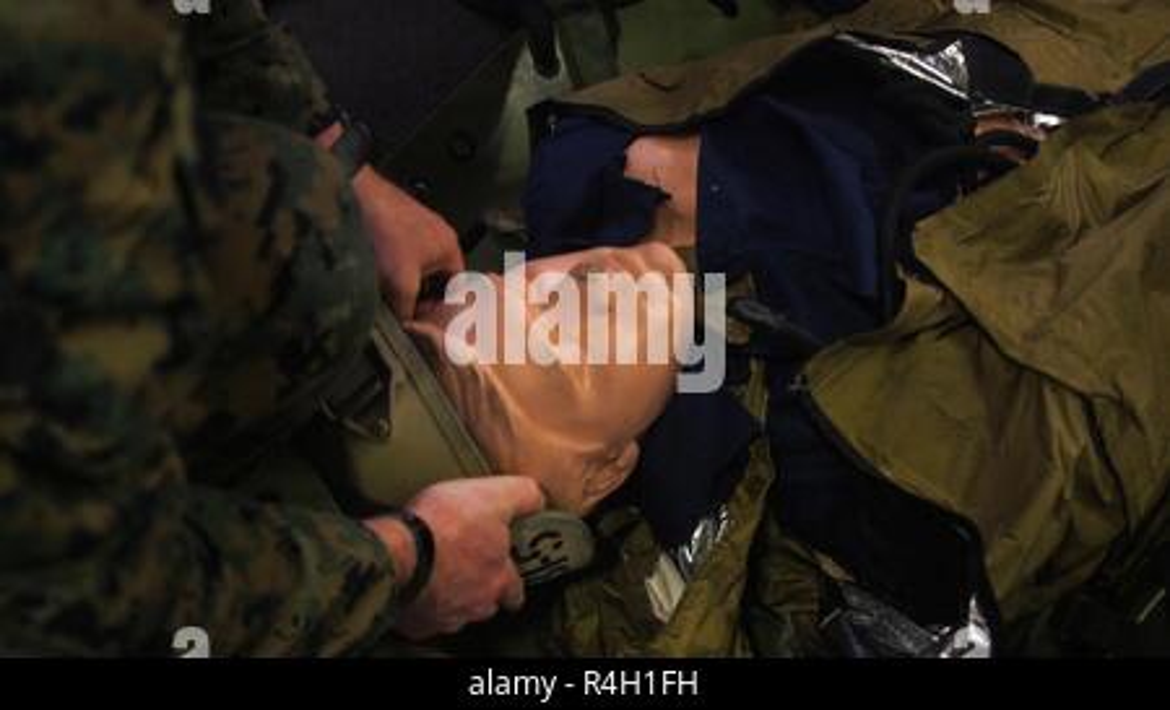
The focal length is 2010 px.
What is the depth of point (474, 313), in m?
1.442
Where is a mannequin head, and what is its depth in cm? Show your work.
Position in the image: (565, 394)
Opposite edges: (490, 459), (679, 261)
Size in the image = sqrt((679 - 490)^2 + (459 - 261)^2) = 274 px
Physical size ≈ 19.5 cm
Distance = focal length * physical size / size in the image = 2010 * 19.5 / 274 = 143.0 cm
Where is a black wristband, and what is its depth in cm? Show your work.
Position in the image: (419, 555)
Opposite edges: (414, 599), (417, 516)
Size in the image = sqrt((417 - 414)^2 + (599 - 516)^2) = 83 px
Physical size ≈ 5.5 cm
Distance = focal length * physical size / size in the image = 2010 * 5.5 / 83 = 133.2 cm
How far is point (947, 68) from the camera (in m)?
1.546
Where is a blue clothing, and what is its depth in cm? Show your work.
Position in the image: (794, 261)
Opposite edges: (747, 100), (789, 526)
Size in the image = sqrt((789 - 747)^2 + (526 - 100)^2) = 428 px
Physical size ≈ 31.6 cm
Distance = focal length * physical size / size in the image = 2010 * 31.6 / 428 = 148.4 cm
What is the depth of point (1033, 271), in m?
1.449
